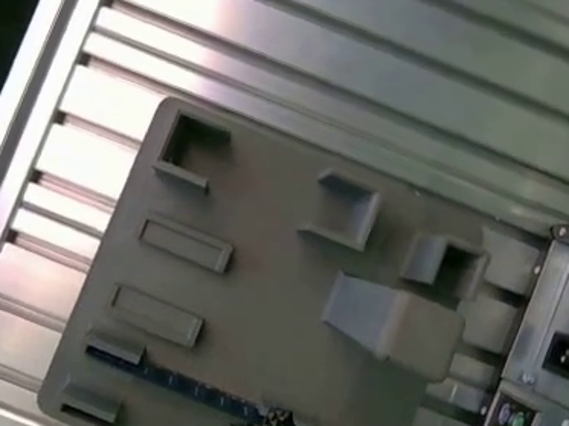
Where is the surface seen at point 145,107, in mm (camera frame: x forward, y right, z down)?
(370, -87, -66)

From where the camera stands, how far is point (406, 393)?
14.93 inches

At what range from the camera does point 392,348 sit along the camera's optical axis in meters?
0.24

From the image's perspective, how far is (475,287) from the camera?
347 mm

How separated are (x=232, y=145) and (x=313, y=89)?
6.3 cm

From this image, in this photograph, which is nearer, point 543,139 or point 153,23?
point 153,23

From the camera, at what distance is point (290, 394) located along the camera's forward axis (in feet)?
1.21

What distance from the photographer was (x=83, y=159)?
1.196 feet

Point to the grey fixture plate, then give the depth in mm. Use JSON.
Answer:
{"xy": [250, 252], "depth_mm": 368}

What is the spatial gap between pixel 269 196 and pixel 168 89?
0.09 metres

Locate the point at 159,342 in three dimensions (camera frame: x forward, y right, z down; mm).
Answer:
(358, -75, 78)

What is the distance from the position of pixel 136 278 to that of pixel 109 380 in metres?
0.06

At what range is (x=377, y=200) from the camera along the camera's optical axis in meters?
0.34

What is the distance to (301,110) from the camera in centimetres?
38.2

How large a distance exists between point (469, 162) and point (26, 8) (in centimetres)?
104.9

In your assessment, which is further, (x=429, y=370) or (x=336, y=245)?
(x=336, y=245)

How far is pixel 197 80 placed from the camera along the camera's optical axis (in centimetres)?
37.5

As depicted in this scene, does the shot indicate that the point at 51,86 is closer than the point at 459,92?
Yes
